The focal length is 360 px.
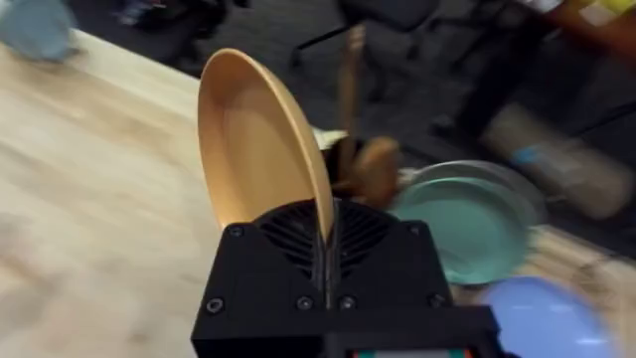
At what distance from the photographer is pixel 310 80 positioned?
2016mm

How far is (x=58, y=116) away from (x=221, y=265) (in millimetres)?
637

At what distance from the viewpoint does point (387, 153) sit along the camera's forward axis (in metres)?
0.315

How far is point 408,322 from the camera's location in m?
0.110

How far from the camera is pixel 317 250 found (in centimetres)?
15.4

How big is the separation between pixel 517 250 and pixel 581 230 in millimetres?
1525

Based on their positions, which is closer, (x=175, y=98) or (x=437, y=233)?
(x=437, y=233)

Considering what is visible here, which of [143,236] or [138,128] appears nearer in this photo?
[143,236]

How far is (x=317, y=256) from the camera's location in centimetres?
15.0

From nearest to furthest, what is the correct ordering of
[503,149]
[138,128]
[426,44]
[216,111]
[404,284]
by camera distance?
[404,284]
[216,111]
[138,128]
[503,149]
[426,44]

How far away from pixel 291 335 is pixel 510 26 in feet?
8.812

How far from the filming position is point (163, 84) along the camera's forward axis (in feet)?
2.233

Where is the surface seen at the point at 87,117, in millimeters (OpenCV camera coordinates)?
(-397, -95, 615)

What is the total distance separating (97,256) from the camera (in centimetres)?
48.3

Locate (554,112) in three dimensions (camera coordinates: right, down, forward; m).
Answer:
(1.332, -0.351, 2.086)

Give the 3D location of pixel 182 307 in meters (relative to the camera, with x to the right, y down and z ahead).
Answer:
(-0.176, 0.169, 0.458)

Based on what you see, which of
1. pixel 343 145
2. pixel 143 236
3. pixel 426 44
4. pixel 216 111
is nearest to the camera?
pixel 216 111

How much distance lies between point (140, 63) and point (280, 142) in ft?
2.036

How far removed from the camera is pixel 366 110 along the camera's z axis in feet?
6.344

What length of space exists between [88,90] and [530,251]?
74.1cm

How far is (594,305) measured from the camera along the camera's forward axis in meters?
0.523

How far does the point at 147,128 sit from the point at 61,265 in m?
0.247
